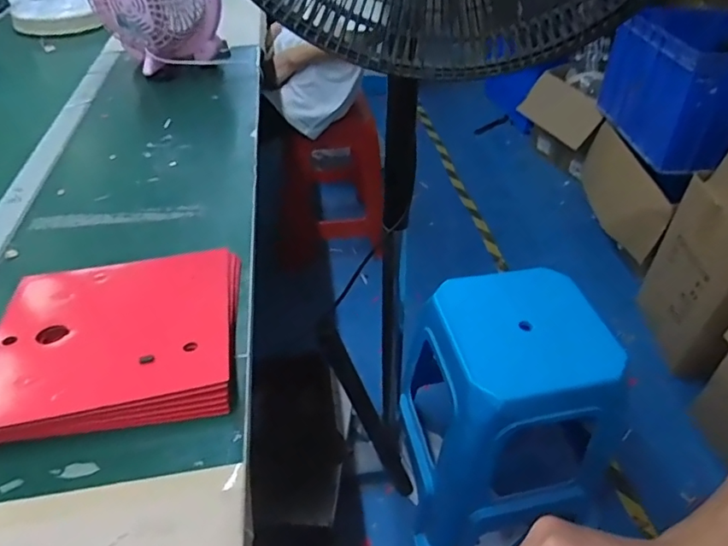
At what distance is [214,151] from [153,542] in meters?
0.617

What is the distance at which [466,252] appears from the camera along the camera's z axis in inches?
69.57

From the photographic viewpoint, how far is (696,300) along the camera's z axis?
4.139ft

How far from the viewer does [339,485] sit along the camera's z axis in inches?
42.20

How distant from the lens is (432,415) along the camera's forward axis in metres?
1.291

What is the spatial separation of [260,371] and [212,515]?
2.206 ft

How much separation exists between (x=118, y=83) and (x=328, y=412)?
0.791 meters

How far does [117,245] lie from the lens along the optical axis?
0.699 metres

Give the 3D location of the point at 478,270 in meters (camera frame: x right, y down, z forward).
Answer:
(0.389, -0.006, 1.728)

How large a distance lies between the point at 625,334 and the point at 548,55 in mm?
1282

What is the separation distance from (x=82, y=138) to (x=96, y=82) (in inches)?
9.76

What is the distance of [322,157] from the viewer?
218.3cm

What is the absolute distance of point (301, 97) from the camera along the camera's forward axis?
4.782 ft

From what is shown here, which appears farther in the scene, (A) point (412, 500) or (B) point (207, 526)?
(A) point (412, 500)

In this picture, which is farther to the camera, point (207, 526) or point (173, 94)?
point (173, 94)

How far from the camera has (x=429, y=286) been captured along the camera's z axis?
5.451 ft

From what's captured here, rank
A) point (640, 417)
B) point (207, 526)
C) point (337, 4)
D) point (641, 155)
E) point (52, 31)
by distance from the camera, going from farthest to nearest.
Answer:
point (641, 155) > point (52, 31) > point (640, 417) > point (337, 4) > point (207, 526)

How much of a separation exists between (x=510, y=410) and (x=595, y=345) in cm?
20.7

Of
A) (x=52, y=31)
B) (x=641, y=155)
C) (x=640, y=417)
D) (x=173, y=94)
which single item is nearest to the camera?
(x=173, y=94)

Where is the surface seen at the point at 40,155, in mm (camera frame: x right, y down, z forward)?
(-500, -182, 852)

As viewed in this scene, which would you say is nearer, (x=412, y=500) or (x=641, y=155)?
(x=412, y=500)

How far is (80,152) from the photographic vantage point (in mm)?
860

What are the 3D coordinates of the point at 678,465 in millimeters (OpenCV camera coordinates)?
(729, 446, 1153)
